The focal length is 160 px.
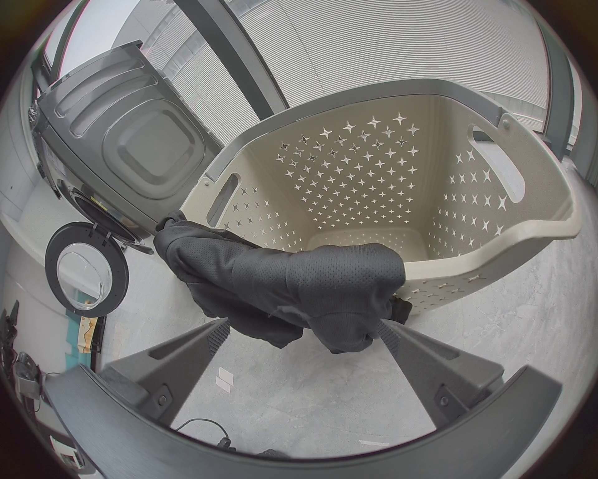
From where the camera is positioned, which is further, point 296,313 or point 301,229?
point 301,229

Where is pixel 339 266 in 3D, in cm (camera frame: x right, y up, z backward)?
(2.2, -1.5, -8.8)

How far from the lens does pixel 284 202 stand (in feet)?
1.234

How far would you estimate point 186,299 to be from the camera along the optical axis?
0.640 m

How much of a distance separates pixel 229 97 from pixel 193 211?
694 millimetres

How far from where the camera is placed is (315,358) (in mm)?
330

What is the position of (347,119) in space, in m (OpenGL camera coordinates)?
(0.075, 0.189, -0.213)

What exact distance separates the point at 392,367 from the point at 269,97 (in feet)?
2.830

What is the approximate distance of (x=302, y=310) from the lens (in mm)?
106

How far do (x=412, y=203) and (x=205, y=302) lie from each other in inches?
15.74

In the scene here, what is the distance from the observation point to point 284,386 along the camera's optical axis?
31.6cm

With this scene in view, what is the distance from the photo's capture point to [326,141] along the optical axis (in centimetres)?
25.5

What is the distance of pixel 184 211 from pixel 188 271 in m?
0.111

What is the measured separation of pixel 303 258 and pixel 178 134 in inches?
21.31

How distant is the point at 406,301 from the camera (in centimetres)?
14.4

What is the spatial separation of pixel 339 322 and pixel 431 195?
0.984 feet

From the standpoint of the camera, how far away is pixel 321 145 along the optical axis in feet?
0.863

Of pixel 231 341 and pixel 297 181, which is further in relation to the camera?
pixel 231 341

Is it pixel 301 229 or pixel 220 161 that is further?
pixel 301 229

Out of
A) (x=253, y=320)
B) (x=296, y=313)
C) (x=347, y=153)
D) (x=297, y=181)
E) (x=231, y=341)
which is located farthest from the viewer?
(x=231, y=341)

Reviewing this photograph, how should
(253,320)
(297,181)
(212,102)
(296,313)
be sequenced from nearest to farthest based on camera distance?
(296,313) < (253,320) < (297,181) < (212,102)

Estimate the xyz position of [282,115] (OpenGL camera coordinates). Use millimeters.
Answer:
(-29, 207, -228)

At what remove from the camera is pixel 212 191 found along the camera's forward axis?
0.233 metres
